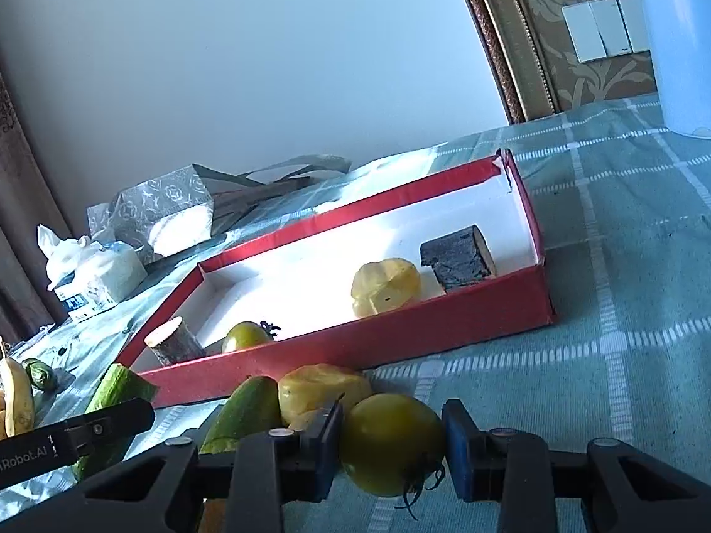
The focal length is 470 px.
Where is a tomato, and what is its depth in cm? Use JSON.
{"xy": [390, 436], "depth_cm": 11.9}
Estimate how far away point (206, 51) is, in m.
0.805
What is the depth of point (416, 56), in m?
0.701
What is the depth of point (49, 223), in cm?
111.7
